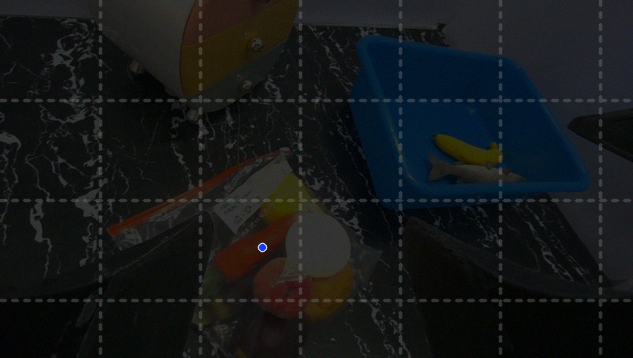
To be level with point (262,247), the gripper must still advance 10 cm.
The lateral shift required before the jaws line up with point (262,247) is 6 cm left.
